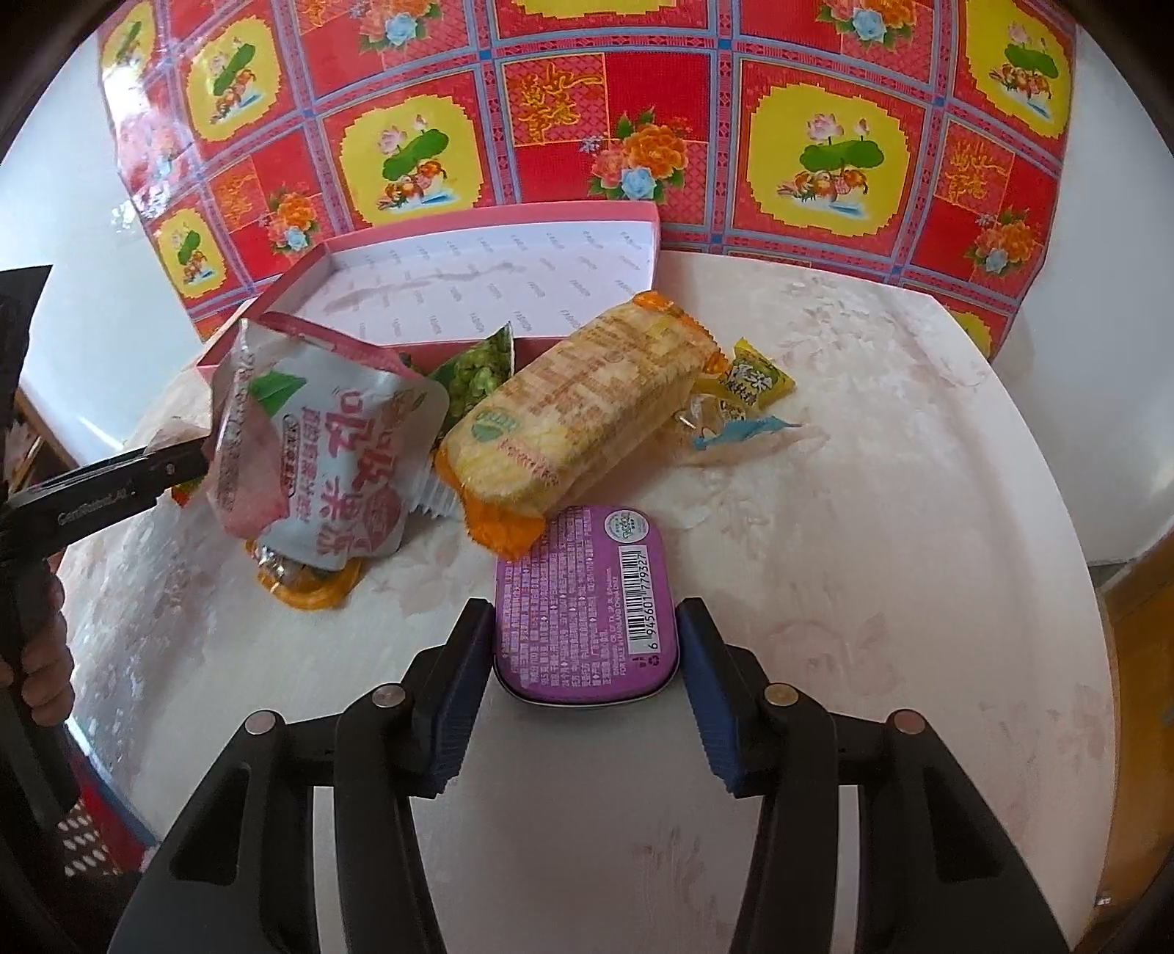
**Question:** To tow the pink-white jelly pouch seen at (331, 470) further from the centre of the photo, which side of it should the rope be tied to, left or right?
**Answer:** left

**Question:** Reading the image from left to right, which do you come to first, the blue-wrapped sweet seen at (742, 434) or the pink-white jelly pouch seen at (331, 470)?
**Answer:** the pink-white jelly pouch

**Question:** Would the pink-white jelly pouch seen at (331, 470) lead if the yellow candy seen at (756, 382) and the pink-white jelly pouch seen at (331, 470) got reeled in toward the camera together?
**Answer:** yes

